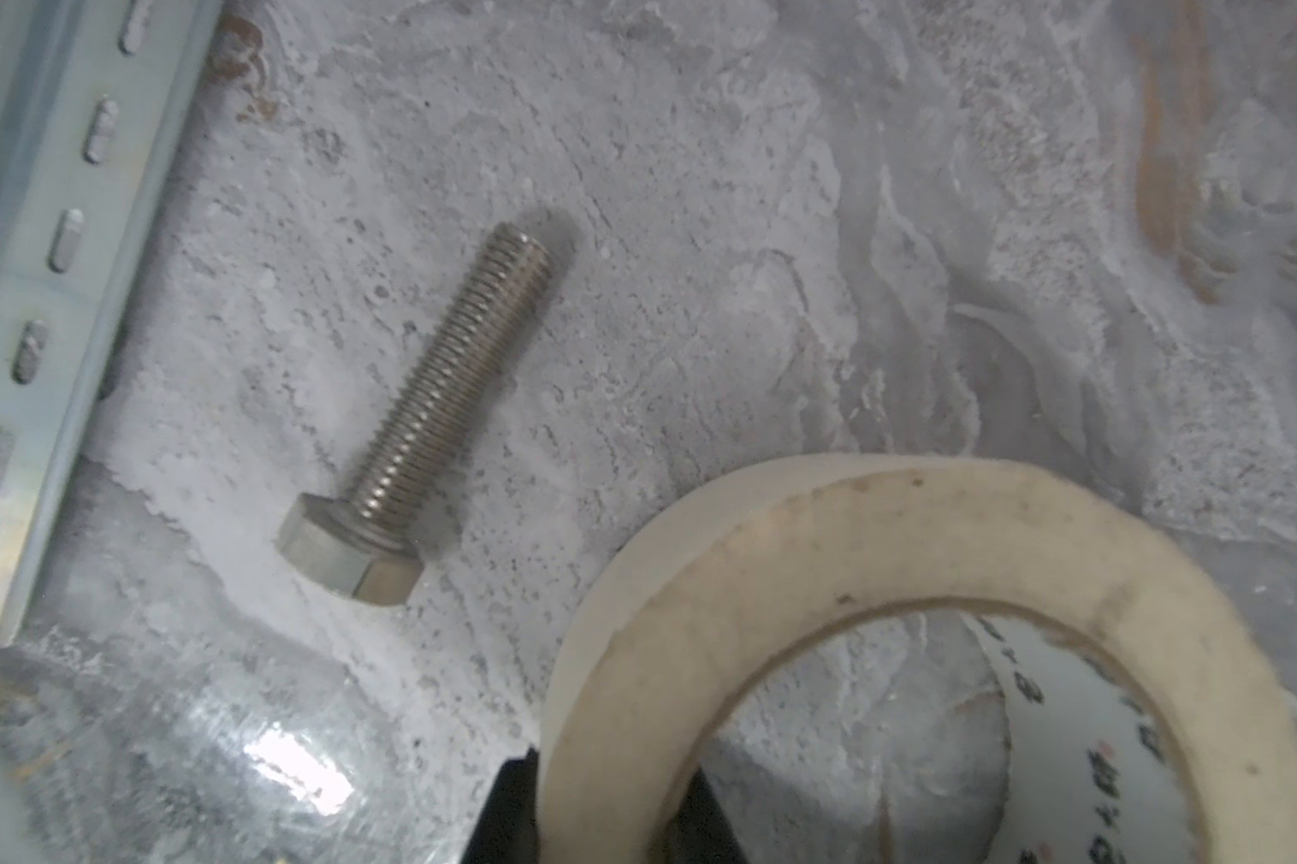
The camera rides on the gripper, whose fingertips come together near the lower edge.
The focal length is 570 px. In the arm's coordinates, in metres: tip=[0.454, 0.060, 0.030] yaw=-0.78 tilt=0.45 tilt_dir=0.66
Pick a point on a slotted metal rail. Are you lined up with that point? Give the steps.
Slotted metal rail: at (9, 285)
Spot straight below the gripper: (606, 798)
Offset right in the image ≈ -0.109 m
Offset up in the image ≈ 0.083 m
Image right, in the arm's axes = (cos(yaw), sin(yaw)) = (cos(-0.78), sin(-0.78)) = (0.711, -0.703)
Image up, in the arm's axes = (-sin(yaw), cos(yaw)) = (0.703, 0.711)
Move = offset right × image right + offset up × image up = -0.109 × (0.711, -0.703) + 0.083 × (0.703, 0.711) = (-0.019, 0.136) m
Target = tip + move = (0.454, 0.060) + (-0.019, 0.136) = (0.435, 0.196) m
Distance to move = √((-0.019)² + 0.136²) = 0.137 m
Lined up (within 0.02 m)? 0.137 ≥ 0.02, so no
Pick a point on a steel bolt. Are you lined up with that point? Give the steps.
Steel bolt: at (417, 399)
Spot straight below the gripper: (606, 798)
Offset right in the image ≈ -0.032 m
Offset up in the image ≈ 0.062 m
Image right, in the arm's axes = (cos(yaw), sin(yaw)) = (cos(-0.78), sin(-0.78)) = (0.711, -0.703)
Image up, in the arm's axes = (-sin(yaw), cos(yaw)) = (0.703, 0.711)
Move = offset right × image right + offset up × image up = -0.032 × (0.711, -0.703) + 0.062 × (0.703, 0.711) = (0.021, 0.067) m
Target = tip + move = (0.454, 0.060) + (0.021, 0.067) = (0.475, 0.127) m
Distance to move = √(0.021² + 0.067²) = 0.070 m
Lined up (within 0.02 m)? 0.070 ≥ 0.02, so no
